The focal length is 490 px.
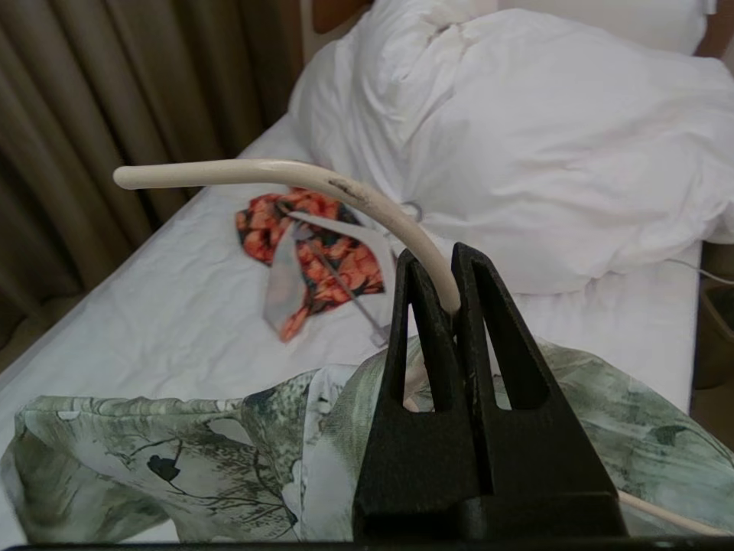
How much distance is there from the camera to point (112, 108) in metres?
1.624

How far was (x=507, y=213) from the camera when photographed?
92.1cm

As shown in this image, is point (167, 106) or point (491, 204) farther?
point (167, 106)

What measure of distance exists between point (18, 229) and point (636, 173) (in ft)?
5.867

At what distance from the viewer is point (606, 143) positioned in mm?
910

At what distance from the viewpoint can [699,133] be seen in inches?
36.88

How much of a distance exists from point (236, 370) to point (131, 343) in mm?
228

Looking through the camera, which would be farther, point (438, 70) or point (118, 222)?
point (118, 222)

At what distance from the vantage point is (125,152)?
172.6 centimetres

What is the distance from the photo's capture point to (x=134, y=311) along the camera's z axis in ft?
3.466

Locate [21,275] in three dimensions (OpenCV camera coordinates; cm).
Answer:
(-113.6, 0.2, 171.6)

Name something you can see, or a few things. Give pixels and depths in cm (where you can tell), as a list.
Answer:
- shirt [246,451]
- bunched duvet [530,145]: 90.4 cm
- hanger [285,177]
- orange-and-black garment [319,240]: 112.3 cm

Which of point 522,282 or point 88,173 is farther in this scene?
point 88,173

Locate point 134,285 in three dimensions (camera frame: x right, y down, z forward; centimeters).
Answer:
(-49.7, 2.1, 109.9)

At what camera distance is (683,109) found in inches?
36.80

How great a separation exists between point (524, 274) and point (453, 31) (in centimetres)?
52.7

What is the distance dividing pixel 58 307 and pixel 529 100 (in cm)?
172.3

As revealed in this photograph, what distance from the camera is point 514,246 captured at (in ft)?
3.071
